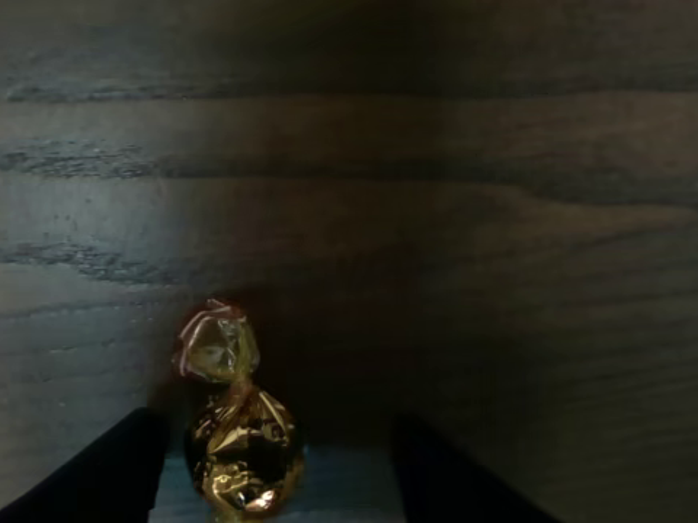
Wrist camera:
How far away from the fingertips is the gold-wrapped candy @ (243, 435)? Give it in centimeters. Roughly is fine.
Measured at the fingertips, my distance to the gold-wrapped candy @ (243, 435) is 2 centimeters.
